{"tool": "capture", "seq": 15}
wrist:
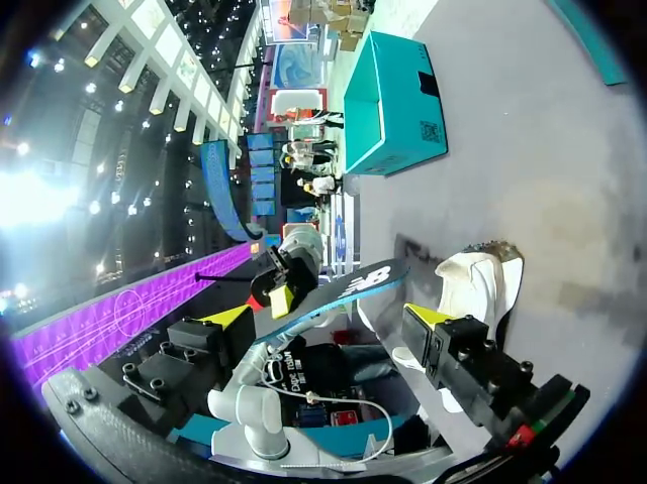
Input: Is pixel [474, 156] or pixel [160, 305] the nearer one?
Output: pixel [474, 156]
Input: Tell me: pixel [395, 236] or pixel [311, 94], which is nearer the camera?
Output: pixel [395, 236]
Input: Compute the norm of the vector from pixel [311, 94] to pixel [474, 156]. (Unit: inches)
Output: 328.8 in
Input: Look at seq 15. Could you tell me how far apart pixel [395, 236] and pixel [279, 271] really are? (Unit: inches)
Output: 17.3 in
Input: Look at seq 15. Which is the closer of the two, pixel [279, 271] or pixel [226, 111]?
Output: pixel [279, 271]
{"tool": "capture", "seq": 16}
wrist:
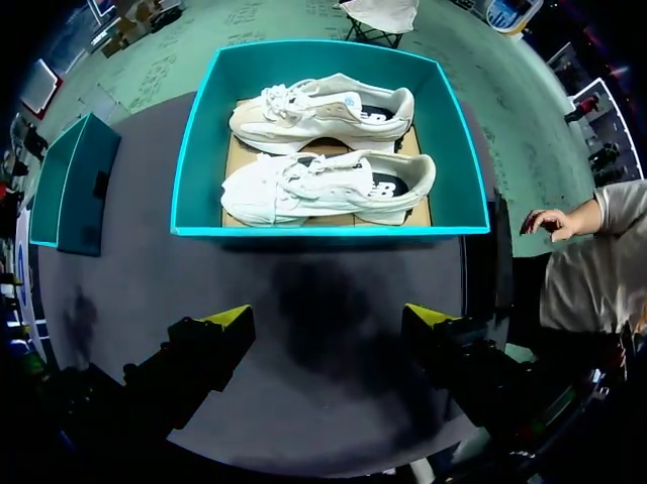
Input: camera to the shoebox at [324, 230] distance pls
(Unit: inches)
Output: 7.5 in
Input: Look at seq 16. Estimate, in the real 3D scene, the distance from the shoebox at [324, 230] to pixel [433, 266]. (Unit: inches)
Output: 10.0 in
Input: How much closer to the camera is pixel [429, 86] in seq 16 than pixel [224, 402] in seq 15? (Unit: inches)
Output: 2.4 in
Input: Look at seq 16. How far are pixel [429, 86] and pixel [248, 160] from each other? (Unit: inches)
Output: 13.7 in
